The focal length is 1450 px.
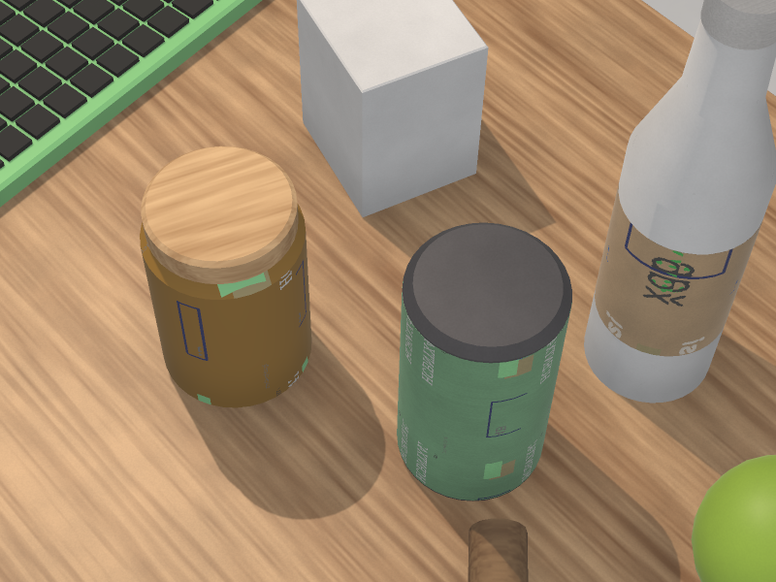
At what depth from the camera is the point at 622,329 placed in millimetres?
636

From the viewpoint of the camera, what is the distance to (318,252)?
71.9cm

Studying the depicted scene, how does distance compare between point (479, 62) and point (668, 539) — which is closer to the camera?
point (668, 539)

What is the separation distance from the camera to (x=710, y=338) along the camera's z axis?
0.638 metres

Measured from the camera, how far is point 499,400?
567 millimetres

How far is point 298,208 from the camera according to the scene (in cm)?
61.7

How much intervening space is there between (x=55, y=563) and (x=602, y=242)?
30.5cm

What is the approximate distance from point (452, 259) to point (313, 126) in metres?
0.209

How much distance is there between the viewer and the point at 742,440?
0.660m

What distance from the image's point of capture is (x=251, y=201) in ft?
1.949

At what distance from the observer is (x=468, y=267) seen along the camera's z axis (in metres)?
0.564

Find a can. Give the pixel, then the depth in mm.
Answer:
[479,358], 543 mm

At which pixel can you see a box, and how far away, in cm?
(392, 94), 66.7 cm

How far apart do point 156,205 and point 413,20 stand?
0.167 meters

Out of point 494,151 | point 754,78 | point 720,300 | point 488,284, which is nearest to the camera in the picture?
point 754,78

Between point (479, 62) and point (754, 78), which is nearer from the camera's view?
point (754, 78)

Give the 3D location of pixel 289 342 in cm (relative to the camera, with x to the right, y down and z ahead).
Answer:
(-4.3, 2.3, 63.9)

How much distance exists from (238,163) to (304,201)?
134mm

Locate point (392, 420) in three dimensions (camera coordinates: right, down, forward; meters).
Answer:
(0.002, 0.059, 0.664)
